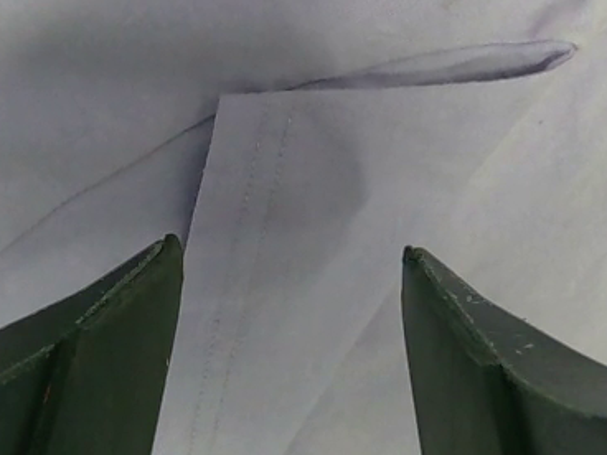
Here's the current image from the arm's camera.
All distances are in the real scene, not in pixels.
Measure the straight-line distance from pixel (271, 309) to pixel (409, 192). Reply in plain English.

5.5 cm or so.

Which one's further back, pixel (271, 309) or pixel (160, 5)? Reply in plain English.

Pixel (271, 309) is deeper.

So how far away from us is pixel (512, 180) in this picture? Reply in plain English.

Depth: 20.4 cm.

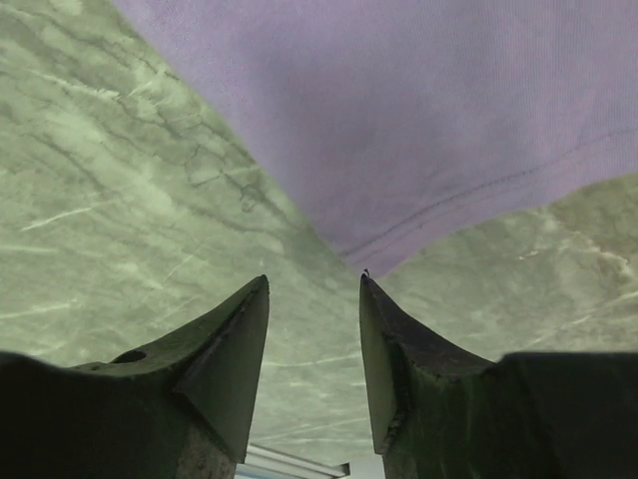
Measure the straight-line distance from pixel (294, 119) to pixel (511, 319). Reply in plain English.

18.4 cm or so.

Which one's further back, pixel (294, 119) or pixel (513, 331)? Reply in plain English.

Pixel (513, 331) is deeper.

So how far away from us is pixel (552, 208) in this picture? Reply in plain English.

Depth: 16.3 cm.

